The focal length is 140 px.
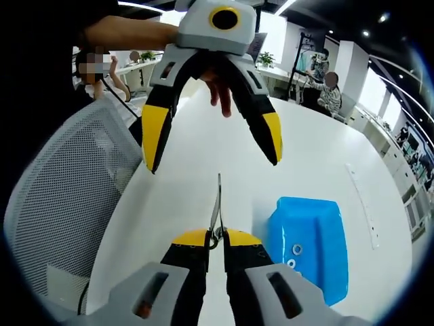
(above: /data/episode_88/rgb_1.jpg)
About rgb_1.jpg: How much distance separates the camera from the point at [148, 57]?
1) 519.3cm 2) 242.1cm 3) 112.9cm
2
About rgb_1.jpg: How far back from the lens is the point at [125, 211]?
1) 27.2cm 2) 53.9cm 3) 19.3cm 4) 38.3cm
3
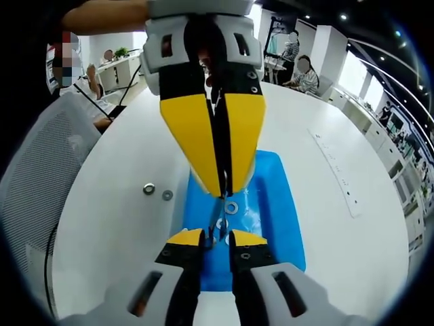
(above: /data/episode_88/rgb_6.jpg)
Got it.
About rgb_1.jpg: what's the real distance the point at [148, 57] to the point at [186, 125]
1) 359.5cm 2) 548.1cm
1
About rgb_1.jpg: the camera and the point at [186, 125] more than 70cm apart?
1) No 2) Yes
1
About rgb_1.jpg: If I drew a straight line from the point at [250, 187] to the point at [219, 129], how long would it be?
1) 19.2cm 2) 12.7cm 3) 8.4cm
1
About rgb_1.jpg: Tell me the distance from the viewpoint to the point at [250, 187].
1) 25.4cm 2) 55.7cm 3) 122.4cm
1
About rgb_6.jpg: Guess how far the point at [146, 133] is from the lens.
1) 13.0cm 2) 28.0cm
2
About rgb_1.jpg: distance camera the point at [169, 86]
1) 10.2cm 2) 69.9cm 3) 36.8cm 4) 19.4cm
1
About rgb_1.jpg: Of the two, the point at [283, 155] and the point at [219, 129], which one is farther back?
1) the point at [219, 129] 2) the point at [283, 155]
1
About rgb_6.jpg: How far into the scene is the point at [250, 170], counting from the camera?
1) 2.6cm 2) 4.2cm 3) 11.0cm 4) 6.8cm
4
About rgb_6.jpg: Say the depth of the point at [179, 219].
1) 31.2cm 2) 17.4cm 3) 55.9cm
2
